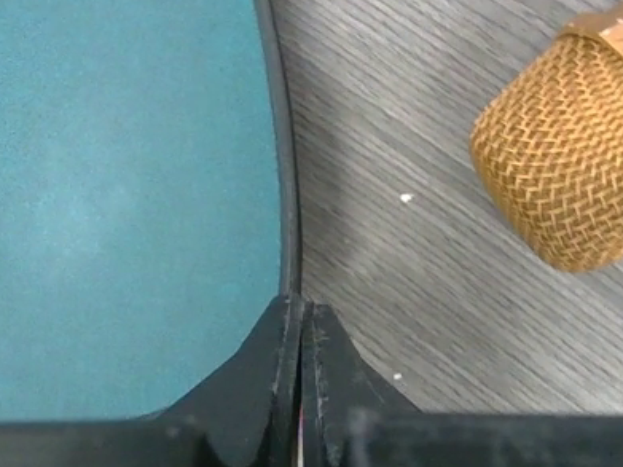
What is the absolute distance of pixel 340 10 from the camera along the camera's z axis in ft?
0.572

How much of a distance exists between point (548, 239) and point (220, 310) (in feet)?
0.263

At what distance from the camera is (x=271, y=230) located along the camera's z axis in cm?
16.7

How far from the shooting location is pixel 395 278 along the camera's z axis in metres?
0.174

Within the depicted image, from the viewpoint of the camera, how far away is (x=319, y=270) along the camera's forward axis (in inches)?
6.98

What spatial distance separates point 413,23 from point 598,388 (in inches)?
3.94

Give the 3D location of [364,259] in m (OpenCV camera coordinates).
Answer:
(0.013, 0.006, 0.175)

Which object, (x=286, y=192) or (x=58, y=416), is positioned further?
(x=58, y=416)

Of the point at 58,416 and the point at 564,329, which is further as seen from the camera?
the point at 58,416

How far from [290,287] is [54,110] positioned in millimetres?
78

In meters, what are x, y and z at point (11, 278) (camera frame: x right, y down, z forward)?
(-0.082, 0.012, 0.187)

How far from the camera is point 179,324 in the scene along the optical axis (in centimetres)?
17.6

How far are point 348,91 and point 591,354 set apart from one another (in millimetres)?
88

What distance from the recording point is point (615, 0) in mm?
163

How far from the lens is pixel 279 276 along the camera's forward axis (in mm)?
167

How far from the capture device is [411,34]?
0.171m

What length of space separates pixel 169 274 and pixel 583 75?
107mm

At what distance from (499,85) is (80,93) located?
0.106 meters

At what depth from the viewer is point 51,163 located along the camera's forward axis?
7.12 inches

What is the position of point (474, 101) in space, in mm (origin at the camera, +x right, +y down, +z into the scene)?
(40, -32, 169)
